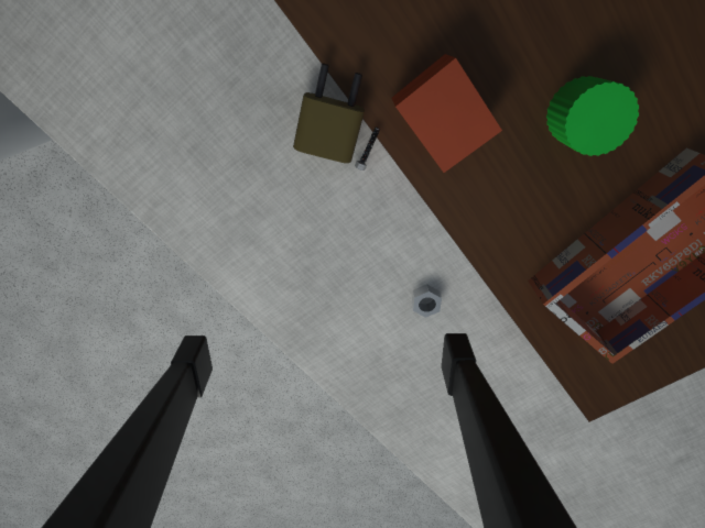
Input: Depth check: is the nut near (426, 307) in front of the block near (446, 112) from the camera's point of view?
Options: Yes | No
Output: No
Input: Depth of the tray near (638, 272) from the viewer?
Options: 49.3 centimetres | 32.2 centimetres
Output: 32.2 centimetres
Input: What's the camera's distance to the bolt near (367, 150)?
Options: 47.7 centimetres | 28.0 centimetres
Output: 28.0 centimetres
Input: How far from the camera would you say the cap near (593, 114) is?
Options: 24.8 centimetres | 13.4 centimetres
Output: 24.8 centimetres
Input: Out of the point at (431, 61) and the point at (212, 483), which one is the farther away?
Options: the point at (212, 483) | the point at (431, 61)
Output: the point at (212, 483)
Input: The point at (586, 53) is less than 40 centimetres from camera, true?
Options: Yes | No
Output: Yes
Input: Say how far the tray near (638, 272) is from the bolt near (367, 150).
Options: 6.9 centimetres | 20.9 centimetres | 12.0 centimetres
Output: 20.9 centimetres
